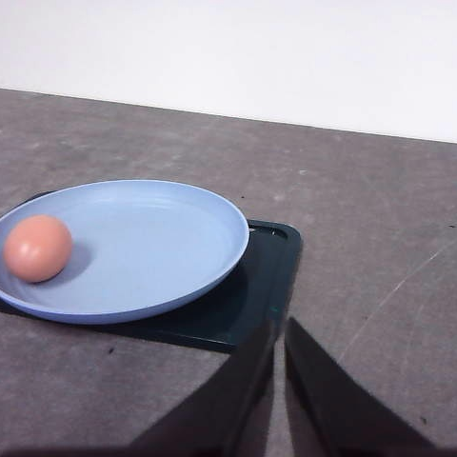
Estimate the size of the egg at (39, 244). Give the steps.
True size ≈ 5.1 cm
Endpoints: (22, 279), (53, 217)
Size in the image = √((53 - 22)² + (279 - 217)²) = 69 px
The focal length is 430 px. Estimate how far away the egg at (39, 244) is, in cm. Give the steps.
Distance = focal length × true size / size in the image = 430 × 5.1 / 69 = 31.8 cm
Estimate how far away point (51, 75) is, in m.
0.75
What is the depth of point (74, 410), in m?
0.24
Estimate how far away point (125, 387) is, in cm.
25.4
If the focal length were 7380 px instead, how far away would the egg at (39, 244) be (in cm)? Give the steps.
Distance = focal length × true size / size in the image = 7380 × 5.1 / 69 = 545.5 cm
